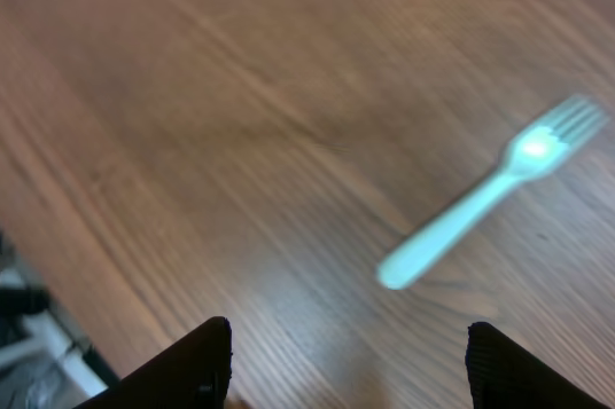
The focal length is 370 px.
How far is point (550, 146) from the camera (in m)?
0.217
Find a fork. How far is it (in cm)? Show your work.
Location: (559, 133)
Edges: (380, 281), (594, 104)
Span in the image = sqrt((594 - 380)**2 + (281 - 104)**2) = 278 px
Actual span ~ 16.7 cm
Distance from the camera = focal length * actual span / span in the image = 370 * 16.7 / 278 = 22.2 cm
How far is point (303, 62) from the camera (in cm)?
25.4
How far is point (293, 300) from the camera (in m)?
0.266
